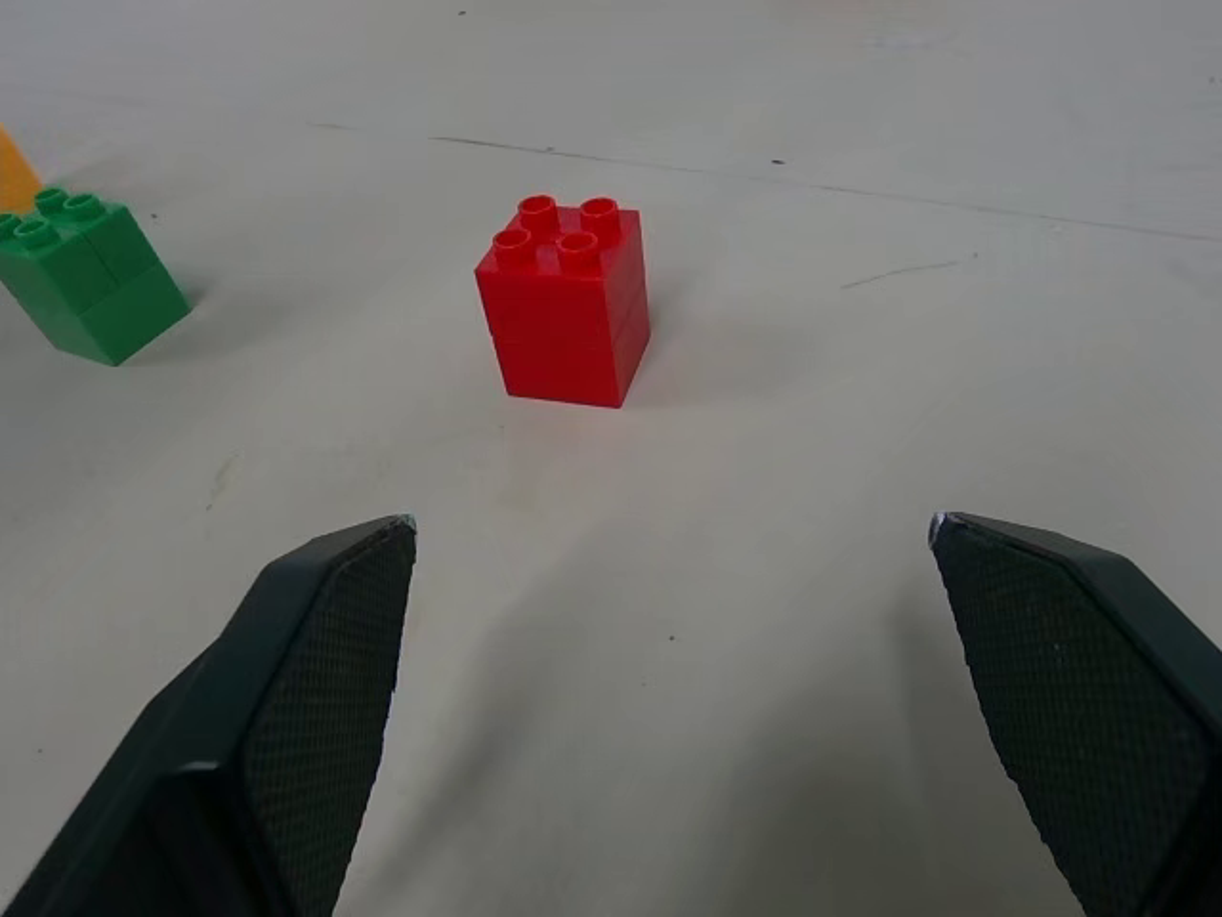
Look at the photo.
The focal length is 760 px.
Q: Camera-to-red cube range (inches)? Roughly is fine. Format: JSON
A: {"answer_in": 6}
